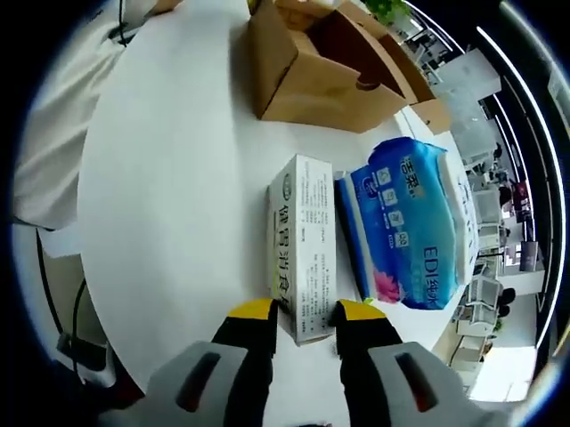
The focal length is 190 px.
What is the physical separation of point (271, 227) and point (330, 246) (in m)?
0.06

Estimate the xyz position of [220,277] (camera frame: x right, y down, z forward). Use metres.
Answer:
(-0.064, 0.049, 0.137)

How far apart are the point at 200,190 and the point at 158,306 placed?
0.346 ft

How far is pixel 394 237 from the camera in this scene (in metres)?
0.14

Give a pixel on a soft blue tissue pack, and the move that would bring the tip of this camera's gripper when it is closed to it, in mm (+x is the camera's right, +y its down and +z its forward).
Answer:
(405, 227), offset (71, -47, 2)

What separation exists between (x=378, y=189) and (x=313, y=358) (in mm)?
182

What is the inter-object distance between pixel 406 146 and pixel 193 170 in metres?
0.17

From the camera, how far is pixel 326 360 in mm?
164

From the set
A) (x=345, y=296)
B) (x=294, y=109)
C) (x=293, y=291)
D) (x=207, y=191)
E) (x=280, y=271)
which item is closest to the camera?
(x=293, y=291)

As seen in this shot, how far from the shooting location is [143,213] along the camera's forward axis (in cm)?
11.4

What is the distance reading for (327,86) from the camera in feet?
0.45

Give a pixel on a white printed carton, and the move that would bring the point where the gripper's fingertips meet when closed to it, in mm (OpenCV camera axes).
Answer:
(301, 239), offset (-10, -43, -26)

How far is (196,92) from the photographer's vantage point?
147 millimetres

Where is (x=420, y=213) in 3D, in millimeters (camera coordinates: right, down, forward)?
(89, -3, 117)

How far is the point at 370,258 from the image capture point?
0.17 metres

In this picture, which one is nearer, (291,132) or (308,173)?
(308,173)

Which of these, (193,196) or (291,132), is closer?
(193,196)

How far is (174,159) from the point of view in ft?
0.43

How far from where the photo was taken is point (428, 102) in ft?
0.52
